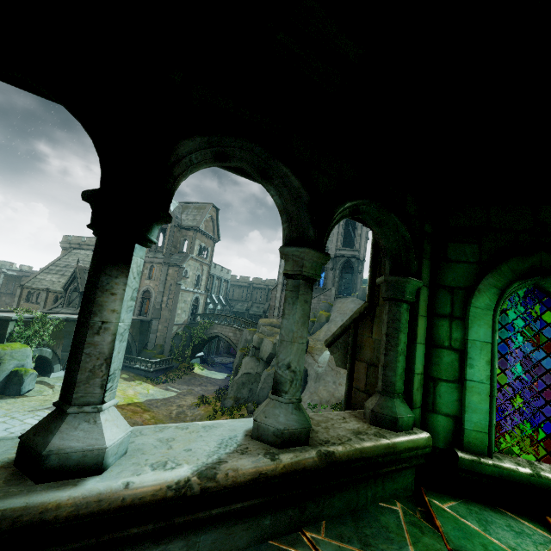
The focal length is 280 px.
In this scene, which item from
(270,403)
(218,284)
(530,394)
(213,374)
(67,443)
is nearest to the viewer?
(67,443)

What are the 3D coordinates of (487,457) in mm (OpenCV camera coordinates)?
(2096, 1798, 2721)

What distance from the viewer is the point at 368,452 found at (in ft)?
7.41

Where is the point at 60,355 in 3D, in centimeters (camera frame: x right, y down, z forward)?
(-1869, 700, 2397)

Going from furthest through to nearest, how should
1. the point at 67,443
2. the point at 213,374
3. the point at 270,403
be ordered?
the point at 213,374
the point at 270,403
the point at 67,443

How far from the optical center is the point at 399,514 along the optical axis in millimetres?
2402

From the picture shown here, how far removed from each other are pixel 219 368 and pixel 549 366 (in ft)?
129

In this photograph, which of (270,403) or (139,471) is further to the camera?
(270,403)

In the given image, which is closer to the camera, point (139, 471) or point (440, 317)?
point (139, 471)

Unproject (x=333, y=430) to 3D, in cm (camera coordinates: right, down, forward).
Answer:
(53, 140, 250)

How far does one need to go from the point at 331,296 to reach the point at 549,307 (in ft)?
86.1

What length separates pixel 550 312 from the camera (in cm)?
804

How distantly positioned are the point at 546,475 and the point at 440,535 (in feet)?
3.97

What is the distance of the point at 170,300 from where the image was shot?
35781 mm

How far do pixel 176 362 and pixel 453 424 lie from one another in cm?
3548

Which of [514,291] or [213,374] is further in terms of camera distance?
[213,374]

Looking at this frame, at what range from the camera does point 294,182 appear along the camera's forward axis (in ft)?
7.27

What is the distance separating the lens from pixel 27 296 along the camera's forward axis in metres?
39.0

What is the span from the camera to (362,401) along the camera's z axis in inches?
129

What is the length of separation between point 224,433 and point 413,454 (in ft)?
5.87

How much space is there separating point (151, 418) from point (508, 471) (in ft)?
74.7

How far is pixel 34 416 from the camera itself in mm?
16031

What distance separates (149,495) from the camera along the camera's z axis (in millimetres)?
1444
